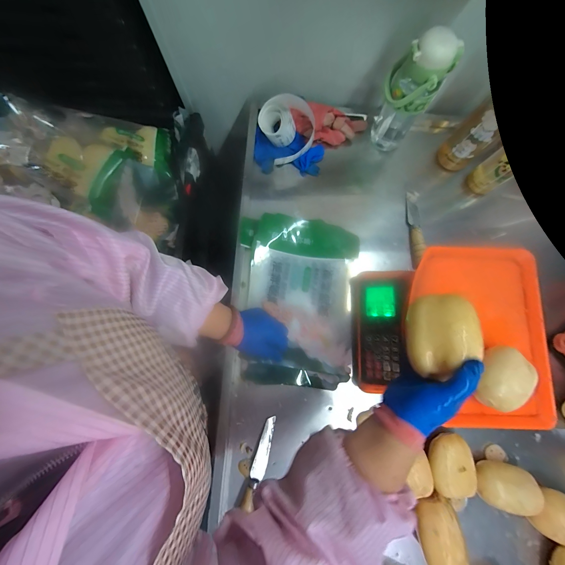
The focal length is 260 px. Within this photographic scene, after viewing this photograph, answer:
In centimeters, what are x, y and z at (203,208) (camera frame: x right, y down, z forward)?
(-27.5, -25.8, 88.9)

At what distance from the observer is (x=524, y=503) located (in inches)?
16.91

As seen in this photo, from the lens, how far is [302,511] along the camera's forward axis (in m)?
0.269

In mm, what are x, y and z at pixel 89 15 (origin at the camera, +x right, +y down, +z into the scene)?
(-341, -472, 452)

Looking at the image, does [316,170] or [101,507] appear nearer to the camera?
[101,507]

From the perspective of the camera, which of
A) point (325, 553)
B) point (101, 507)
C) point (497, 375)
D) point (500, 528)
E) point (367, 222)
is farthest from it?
point (367, 222)

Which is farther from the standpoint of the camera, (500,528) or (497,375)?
(500,528)

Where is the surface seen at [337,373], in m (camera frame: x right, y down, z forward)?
(0.107, 0.176, 0.493)

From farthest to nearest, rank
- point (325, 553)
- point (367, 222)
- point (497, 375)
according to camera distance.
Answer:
point (367, 222) → point (497, 375) → point (325, 553)

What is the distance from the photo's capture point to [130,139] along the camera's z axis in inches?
22.30

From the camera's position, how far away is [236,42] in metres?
0.539

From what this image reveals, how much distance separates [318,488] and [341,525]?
3.7cm

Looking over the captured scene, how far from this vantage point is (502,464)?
0.477m

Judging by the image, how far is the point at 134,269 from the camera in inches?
12.84

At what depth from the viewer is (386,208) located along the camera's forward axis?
126.5 cm

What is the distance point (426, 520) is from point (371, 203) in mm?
1165

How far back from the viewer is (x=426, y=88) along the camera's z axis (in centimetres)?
43.3

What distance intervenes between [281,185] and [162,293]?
1.340 feet

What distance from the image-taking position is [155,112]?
63.4cm

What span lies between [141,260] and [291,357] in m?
0.324

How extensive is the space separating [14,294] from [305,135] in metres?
0.592

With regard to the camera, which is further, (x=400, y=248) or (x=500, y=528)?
(x=400, y=248)

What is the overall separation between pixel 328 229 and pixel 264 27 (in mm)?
420
